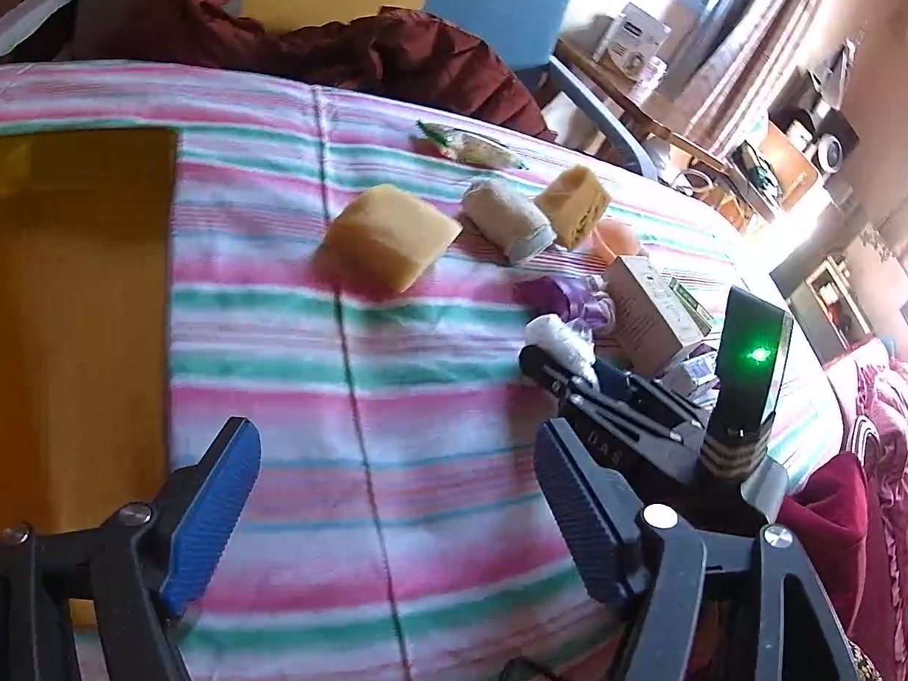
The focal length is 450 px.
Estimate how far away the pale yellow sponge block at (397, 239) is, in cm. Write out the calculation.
True size ≈ 6.6 cm
Opposite edges: (350, 203), (431, 264)
Size in the image = √((431 - 350)² + (264 - 203)²) = 101 px
Depth = focal length · true size / size in the image = 450 · 6.6 / 101 = 29.4 cm
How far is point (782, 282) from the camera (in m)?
1.910
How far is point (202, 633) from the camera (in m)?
0.135
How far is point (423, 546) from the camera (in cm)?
19.4
